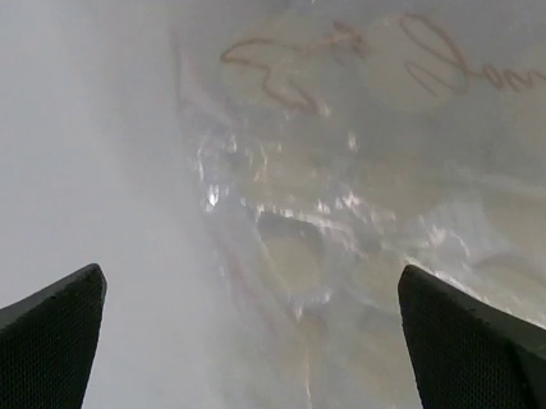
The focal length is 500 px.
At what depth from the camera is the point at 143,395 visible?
312 millimetres

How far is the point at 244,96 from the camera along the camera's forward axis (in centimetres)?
20.9

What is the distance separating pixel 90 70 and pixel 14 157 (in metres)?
0.08

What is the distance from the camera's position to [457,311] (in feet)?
0.37

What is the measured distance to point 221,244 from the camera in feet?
0.80

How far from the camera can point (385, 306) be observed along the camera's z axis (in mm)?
220

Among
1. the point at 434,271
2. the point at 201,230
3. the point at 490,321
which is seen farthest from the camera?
the point at 201,230

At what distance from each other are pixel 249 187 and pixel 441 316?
0.12 m

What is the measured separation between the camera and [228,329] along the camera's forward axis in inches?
10.29

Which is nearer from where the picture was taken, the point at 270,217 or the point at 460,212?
the point at 460,212

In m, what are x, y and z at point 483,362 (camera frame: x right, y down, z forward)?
(0.042, 0.031, 0.099)

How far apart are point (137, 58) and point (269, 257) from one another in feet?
0.35

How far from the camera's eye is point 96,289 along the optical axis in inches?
5.59

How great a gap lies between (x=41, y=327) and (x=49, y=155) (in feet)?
0.59

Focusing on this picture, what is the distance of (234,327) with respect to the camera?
0.26 meters

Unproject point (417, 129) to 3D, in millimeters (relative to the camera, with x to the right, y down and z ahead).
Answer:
(53, -28, 188)

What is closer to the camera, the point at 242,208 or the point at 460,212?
the point at 460,212

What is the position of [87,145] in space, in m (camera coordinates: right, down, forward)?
(-0.093, -0.030, 0.251)

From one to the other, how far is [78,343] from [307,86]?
12.6 centimetres

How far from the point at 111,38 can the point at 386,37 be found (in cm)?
12.0

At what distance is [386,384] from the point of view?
23.6cm

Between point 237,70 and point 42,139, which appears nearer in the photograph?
point 237,70

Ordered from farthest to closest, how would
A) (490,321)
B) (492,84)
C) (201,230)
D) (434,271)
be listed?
(201,230) → (434,271) → (492,84) → (490,321)
